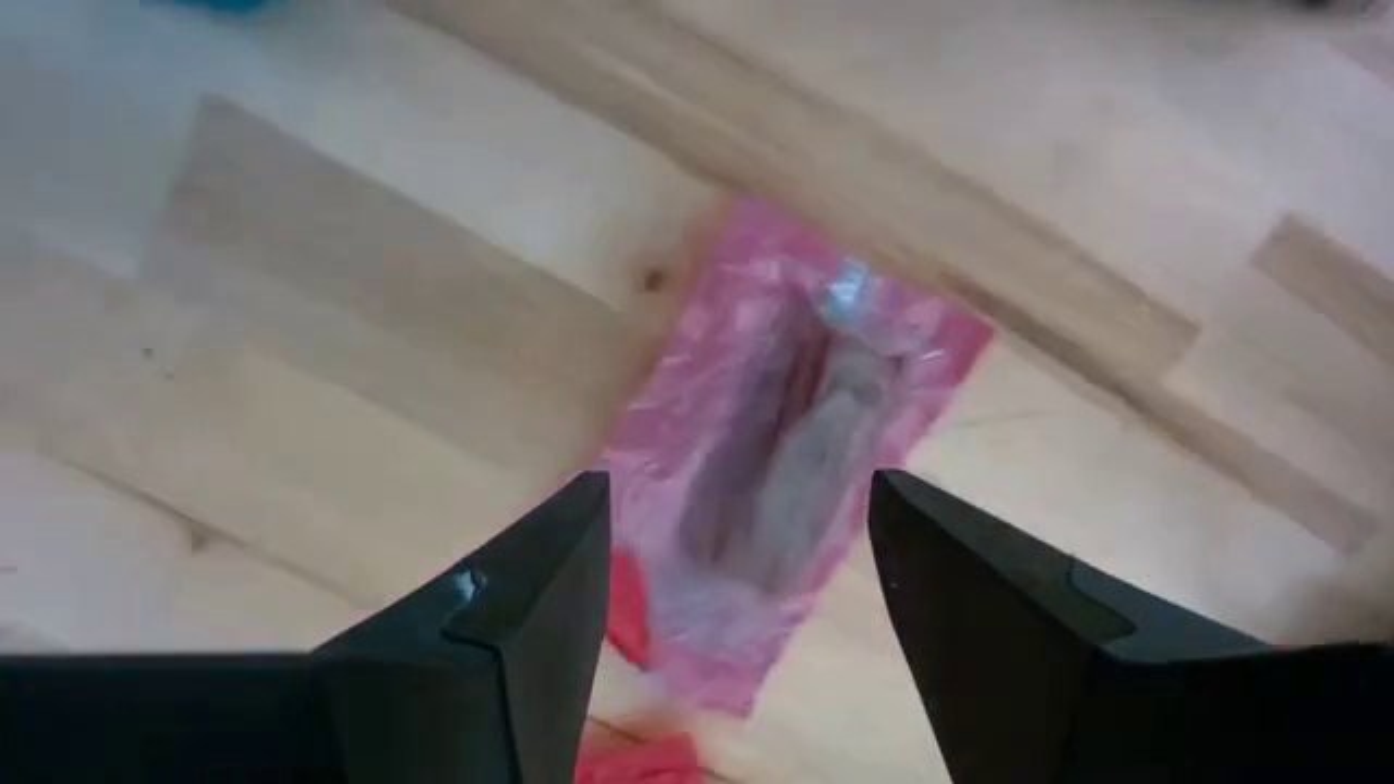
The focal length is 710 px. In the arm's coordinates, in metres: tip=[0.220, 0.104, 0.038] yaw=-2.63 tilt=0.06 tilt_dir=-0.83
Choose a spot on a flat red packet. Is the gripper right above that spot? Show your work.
Flat red packet: pixel (789, 467)
Going straight down, the gripper lands at: (744, 398)
Gap right in the image ≈ 0.011 m
Gap up in the image ≈ -0.017 m
Image right, in the arm's axes = (cos(yaw), sin(yaw)) = (cos(-2.63), sin(-2.63)) = (-0.872, -0.490)
Image up, in the arm's axes = (-sin(yaw), cos(yaw)) = (0.490, -0.872)
Move = gap right × image right + gap up × image up = 0.011 × (-0.872, -0.490) + (-0.017) × (0.490, -0.872) = (-0.018, 0.009) m
Target = tip + move = (0.220, 0.104) + (-0.018, 0.009) = (0.202, 0.113) m
Length of the move = √((-0.018)² + 0.009²) = 0.02012 m
Lined up (within 0.02 m)? 0.02012 ≥ 0.02, so no
